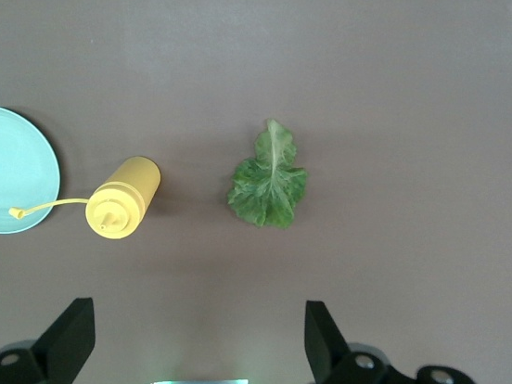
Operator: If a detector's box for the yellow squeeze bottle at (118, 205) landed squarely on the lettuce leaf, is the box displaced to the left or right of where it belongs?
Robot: Right
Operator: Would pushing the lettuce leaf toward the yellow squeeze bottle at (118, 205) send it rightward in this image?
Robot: No
